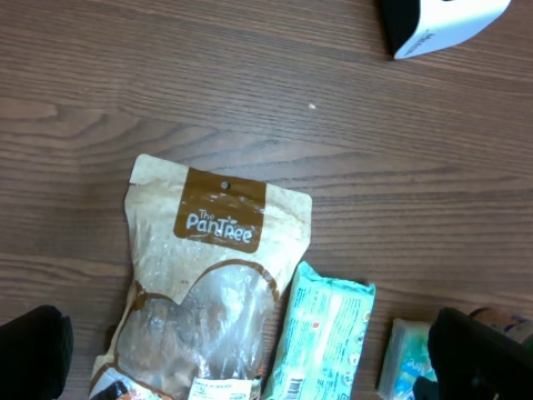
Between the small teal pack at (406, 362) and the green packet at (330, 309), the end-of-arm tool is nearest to the green packet.
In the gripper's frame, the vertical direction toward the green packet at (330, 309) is down.
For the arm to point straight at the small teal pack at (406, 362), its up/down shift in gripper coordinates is 20.1 cm down.
